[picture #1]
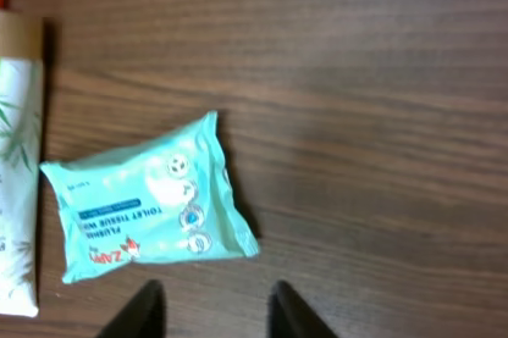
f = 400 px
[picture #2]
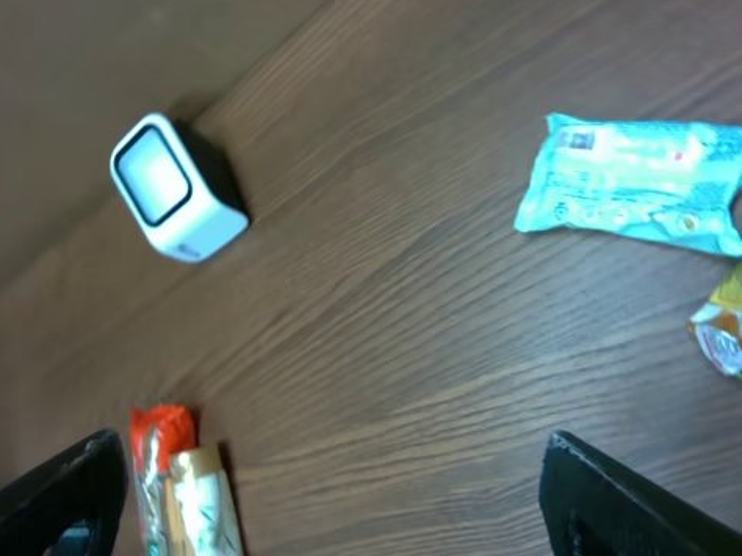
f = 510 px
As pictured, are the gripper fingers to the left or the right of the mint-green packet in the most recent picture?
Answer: left
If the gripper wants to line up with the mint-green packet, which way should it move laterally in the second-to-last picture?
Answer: left
